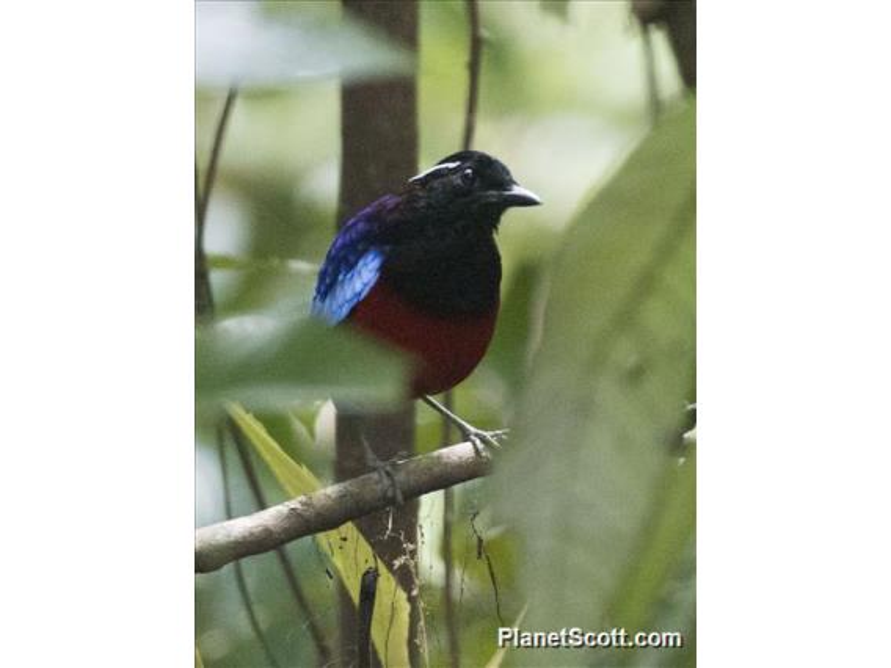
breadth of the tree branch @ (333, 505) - 1.6 centimeters
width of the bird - 7.7 centimeters
